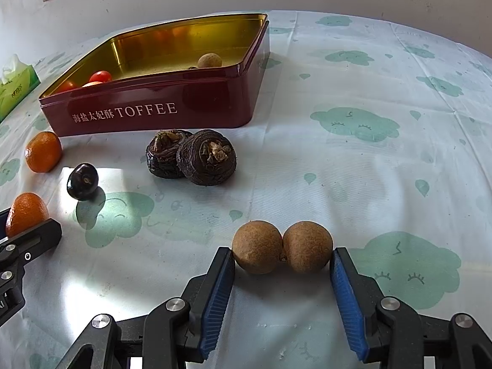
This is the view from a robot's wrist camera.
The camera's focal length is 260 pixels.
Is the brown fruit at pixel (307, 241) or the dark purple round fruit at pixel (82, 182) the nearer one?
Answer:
brown fruit
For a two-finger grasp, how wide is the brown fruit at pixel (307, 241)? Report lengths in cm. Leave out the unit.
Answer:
2.2
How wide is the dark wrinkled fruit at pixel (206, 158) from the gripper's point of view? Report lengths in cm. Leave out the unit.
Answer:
3.3
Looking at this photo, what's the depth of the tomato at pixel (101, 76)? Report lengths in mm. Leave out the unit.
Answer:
235
